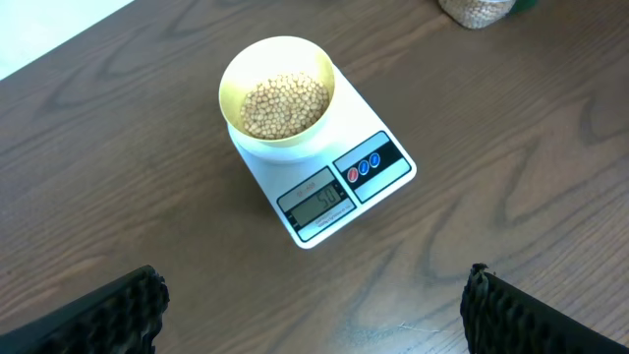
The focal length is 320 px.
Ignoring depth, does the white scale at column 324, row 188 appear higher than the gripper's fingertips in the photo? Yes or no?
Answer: yes
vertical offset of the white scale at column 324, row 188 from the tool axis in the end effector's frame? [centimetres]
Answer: down 8.8 cm
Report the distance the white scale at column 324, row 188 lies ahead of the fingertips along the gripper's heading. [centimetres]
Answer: 23.0 cm
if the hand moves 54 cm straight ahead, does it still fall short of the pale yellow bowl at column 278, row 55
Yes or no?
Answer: no
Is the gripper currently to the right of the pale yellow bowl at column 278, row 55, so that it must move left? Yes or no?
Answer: yes
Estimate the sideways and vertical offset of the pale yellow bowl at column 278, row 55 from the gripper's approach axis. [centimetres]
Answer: left 4.2 cm / up 3.9 cm
